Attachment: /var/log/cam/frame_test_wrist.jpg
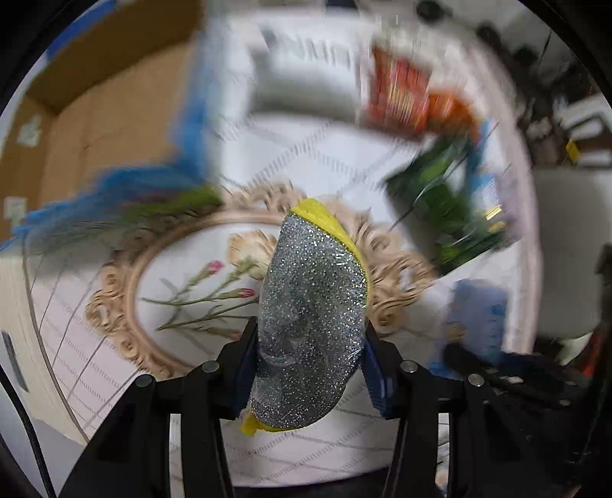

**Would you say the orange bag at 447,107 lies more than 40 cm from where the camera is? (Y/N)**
N.

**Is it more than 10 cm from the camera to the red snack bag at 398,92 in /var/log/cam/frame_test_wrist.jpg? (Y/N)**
Y.

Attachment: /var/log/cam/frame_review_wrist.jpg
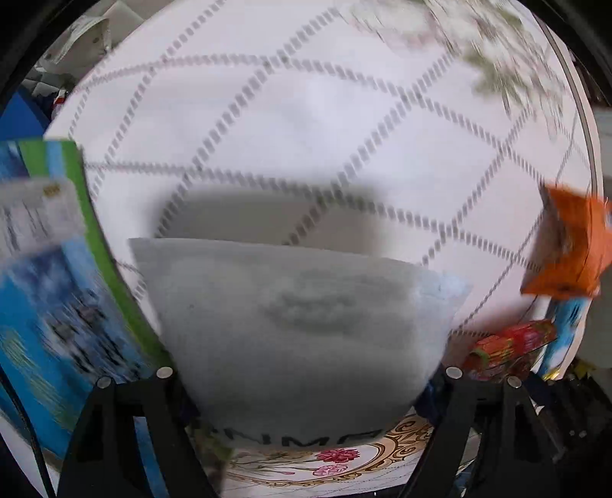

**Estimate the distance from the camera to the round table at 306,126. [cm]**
7.2

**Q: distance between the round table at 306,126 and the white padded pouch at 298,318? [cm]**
6.3

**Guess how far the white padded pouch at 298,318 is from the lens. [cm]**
6.6

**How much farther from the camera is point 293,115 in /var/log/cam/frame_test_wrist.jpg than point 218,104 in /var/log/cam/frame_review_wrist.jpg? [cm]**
13.0

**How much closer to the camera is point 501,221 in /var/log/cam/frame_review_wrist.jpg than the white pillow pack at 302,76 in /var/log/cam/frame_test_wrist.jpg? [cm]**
11.7

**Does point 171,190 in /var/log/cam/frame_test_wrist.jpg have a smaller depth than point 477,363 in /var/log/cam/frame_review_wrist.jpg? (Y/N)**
N.

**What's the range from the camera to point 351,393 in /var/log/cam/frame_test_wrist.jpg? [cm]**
22.1

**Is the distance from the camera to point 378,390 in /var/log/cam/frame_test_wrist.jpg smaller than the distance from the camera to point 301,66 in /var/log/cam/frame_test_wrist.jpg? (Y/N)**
Y.

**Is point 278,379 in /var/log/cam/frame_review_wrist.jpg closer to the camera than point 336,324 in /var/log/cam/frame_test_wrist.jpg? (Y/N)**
Y.

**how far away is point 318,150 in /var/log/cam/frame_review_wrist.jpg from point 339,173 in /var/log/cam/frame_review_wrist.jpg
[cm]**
1.1

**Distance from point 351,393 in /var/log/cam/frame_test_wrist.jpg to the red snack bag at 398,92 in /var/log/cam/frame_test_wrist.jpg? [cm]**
31.8

